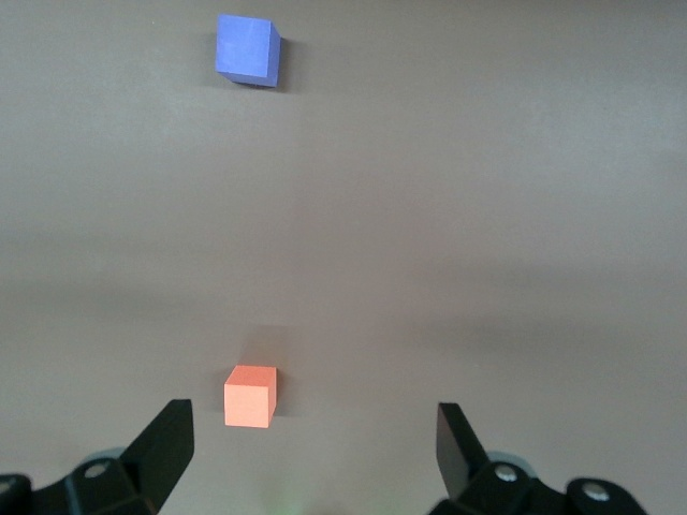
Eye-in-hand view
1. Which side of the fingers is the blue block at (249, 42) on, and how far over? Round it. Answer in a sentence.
The arm's lateral step to align the jaws with the blue block at (249, 42) is 9 cm to the left.
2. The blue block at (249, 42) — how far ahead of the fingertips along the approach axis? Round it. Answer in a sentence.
The approach depth from the fingertips to the blue block at (249, 42) is about 33 cm.
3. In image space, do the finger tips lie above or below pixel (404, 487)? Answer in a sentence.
In the shot, the finger tips are above pixel (404, 487).
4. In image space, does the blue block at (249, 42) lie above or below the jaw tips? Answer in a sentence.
The blue block at (249, 42) appears above the jaw tips in the frame.
